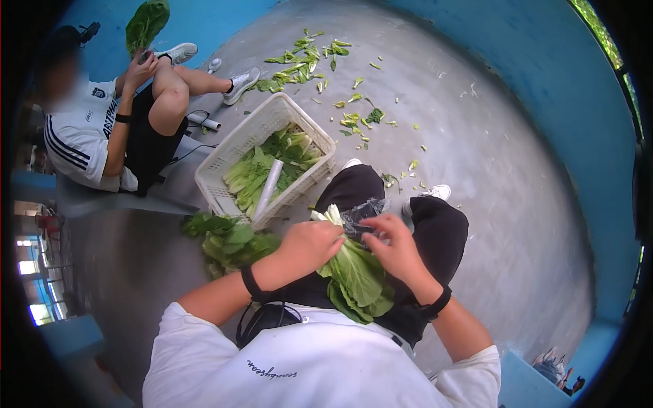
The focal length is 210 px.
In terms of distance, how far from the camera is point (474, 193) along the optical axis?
1.005m

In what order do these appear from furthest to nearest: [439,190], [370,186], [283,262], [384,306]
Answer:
[439,190]
[370,186]
[384,306]
[283,262]

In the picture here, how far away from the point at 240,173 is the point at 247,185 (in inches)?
3.62

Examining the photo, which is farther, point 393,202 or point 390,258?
point 393,202

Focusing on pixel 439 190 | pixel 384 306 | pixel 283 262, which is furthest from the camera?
pixel 439 190

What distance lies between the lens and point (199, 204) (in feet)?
3.577

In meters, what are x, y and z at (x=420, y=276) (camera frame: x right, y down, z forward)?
(0.156, 0.143, 0.318)

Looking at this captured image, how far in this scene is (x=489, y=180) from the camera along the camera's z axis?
1008mm

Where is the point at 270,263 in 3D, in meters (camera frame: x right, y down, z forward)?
(-0.098, 0.116, 0.325)

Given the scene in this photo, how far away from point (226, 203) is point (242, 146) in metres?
0.273

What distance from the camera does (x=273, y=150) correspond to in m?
1.007

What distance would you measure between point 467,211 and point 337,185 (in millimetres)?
918

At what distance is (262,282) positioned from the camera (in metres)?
0.310

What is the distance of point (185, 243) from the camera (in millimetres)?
994

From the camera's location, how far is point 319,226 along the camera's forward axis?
0.347 m

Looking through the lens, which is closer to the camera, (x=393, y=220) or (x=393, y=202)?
(x=393, y=220)

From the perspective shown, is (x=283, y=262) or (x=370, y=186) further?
(x=370, y=186)

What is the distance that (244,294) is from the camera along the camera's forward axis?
0.990 ft

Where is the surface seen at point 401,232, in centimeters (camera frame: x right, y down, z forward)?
(12.9, 7.0, 35.9)

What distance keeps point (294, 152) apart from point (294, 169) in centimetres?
8.1

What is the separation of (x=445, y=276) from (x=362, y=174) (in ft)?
1.135

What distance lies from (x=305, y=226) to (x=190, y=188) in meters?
1.149

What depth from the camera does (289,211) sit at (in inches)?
40.70
